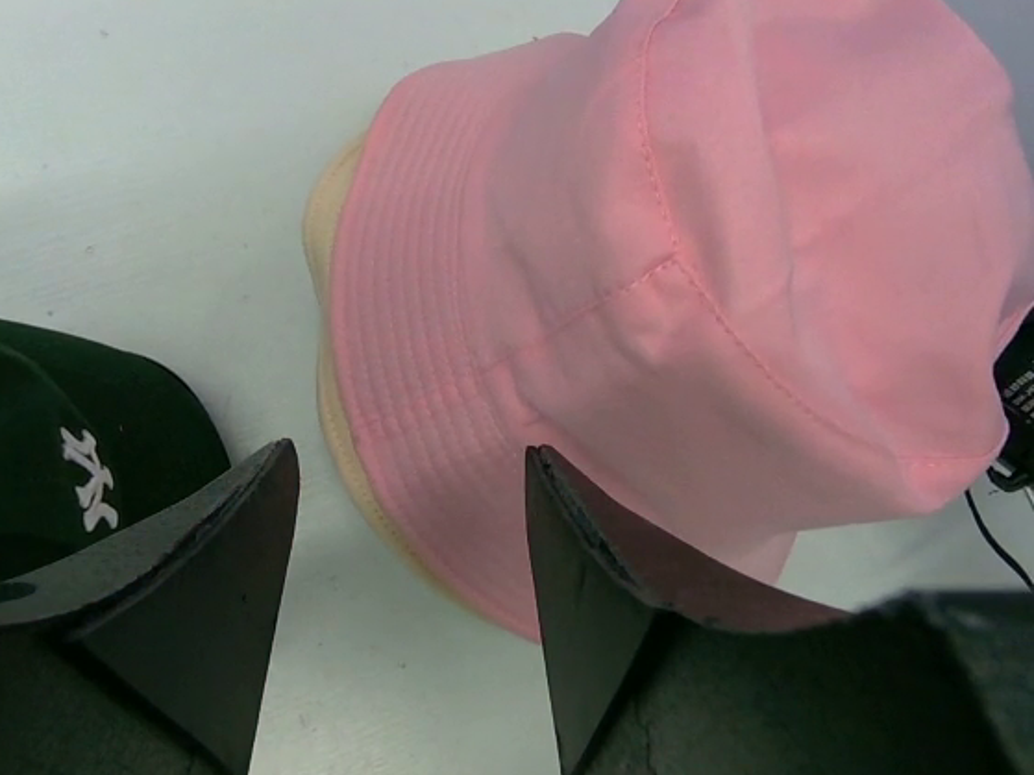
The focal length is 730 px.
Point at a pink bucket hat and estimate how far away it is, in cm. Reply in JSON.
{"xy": [698, 245], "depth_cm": 16.4}
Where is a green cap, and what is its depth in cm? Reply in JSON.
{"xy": [12, 442], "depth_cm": 19.0}
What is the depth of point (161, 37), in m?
0.42
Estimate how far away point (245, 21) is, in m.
0.43
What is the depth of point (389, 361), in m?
0.27
